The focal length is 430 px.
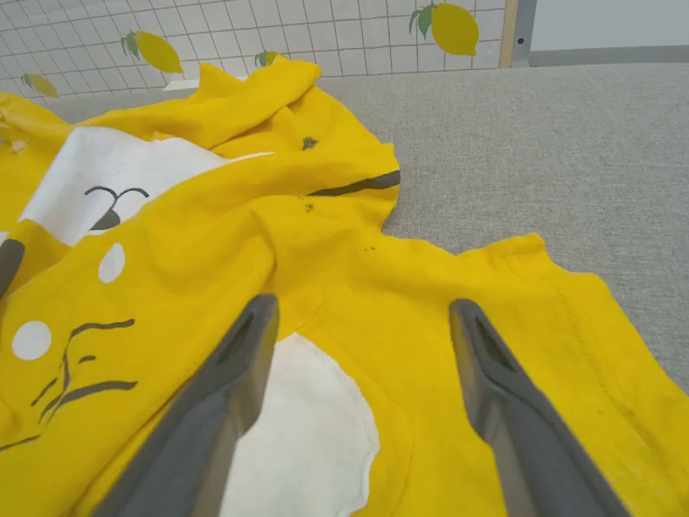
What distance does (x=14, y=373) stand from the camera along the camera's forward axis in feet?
0.570

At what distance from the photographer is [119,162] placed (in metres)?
0.248

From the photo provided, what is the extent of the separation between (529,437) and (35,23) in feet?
3.800

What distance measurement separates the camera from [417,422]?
140 millimetres

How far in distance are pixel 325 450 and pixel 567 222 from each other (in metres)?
0.149

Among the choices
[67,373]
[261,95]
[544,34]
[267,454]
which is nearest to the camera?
[267,454]

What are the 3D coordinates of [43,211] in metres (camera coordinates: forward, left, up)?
(0.220, 0.155, 0.024)

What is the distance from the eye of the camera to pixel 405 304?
0.541 feet

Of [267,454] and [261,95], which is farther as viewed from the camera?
[261,95]

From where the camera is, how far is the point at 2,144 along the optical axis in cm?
33.4

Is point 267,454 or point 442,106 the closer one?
point 267,454

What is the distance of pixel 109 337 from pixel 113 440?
0.043 metres

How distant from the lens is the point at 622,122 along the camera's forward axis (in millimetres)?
254

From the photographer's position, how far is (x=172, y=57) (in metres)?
0.879

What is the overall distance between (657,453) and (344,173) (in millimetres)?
154

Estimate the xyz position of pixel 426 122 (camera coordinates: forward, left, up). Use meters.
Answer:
(0.277, -0.053, 0.087)

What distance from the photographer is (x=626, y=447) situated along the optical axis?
0.125 meters

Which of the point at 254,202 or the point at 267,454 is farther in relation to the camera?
the point at 254,202

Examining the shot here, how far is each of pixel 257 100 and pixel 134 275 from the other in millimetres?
163

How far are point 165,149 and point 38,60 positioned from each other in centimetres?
96.4

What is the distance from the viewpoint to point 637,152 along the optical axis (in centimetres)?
23.2

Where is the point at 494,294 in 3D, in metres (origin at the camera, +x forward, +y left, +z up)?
(0.154, -0.054, -0.013)

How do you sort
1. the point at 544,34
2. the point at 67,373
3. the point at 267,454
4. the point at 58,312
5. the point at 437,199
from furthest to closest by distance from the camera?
the point at 544,34 > the point at 437,199 > the point at 58,312 > the point at 67,373 > the point at 267,454
